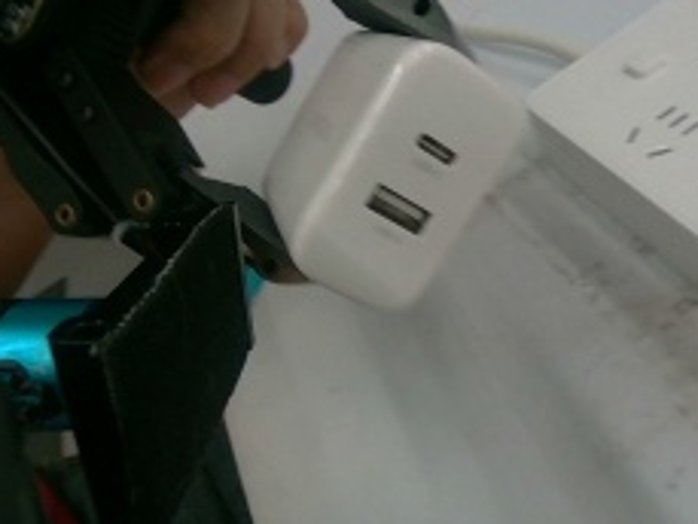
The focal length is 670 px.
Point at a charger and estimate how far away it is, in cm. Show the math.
Position in the image: (406, 132)
Edge pixels: (310, 274), (456, 53)
Span in pixels = sqrt((456 - 310)**2 + (274 - 53)**2) = 265 px
Physical span ~ 5.3 cm
Distance from the camera = focal length * physical span / span in pixels = 670 * 5.3 / 265 = 13.4 cm
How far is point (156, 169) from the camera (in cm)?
15.4
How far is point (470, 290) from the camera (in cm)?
25.8
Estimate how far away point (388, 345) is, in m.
0.258
